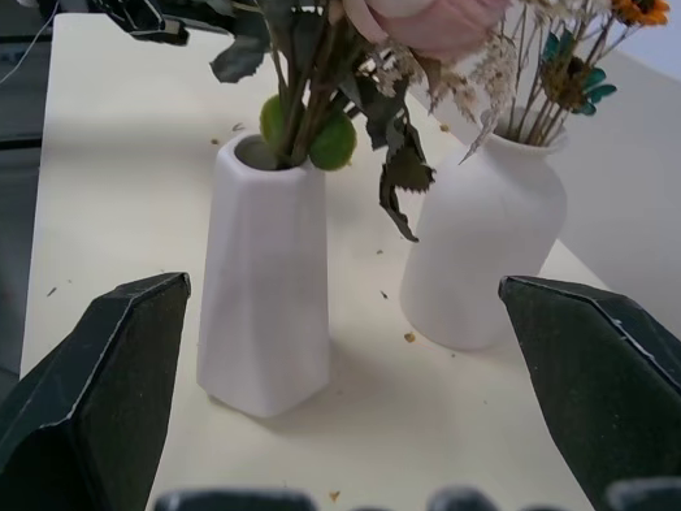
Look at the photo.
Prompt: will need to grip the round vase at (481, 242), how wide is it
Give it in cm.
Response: around 7.6cm

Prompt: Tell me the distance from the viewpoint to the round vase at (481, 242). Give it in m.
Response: around 0.282m

